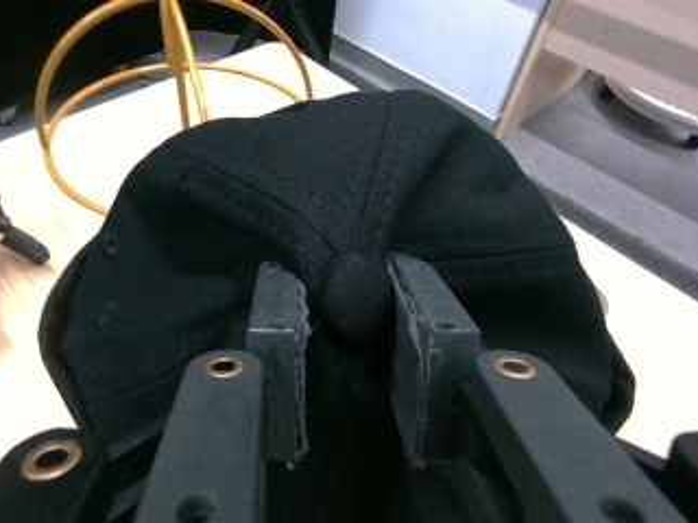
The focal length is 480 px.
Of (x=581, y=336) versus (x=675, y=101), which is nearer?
(x=581, y=336)

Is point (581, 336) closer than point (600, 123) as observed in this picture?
Yes

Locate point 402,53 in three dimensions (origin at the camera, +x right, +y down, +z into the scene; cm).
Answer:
(18.6, -74.4, 171.3)

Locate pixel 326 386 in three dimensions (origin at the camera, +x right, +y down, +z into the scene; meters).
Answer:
(-0.005, 0.025, 0.094)

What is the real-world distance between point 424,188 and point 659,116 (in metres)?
1.990

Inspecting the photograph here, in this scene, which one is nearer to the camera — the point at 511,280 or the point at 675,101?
the point at 511,280

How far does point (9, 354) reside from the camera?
351 millimetres

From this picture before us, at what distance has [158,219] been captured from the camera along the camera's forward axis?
121 mm

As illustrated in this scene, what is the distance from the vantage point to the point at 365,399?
96mm

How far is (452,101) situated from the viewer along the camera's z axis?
5.521 feet

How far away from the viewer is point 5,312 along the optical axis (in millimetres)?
373

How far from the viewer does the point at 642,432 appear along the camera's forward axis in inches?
15.19

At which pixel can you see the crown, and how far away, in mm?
[358,295], 94 mm

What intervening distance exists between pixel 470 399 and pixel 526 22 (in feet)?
5.115

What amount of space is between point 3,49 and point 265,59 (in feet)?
3.437

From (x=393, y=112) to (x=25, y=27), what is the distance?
1.556 metres

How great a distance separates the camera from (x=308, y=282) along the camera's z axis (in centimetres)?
9.8

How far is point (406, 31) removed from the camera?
5.406ft
